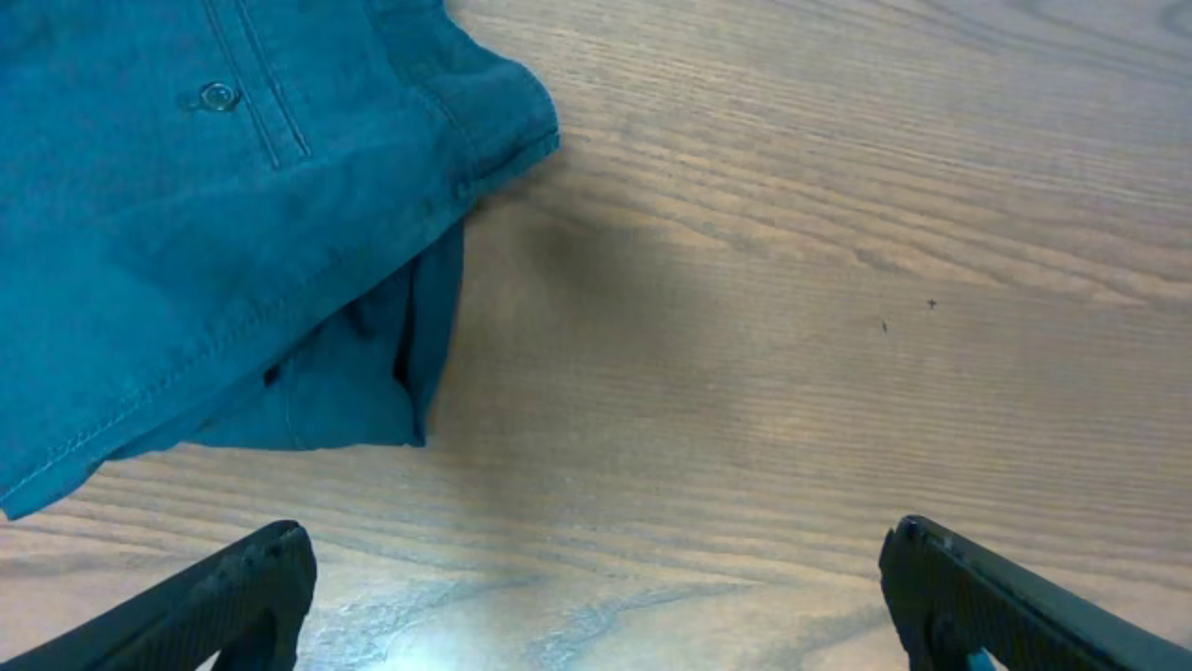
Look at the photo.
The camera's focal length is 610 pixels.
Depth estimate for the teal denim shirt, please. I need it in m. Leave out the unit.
0.211
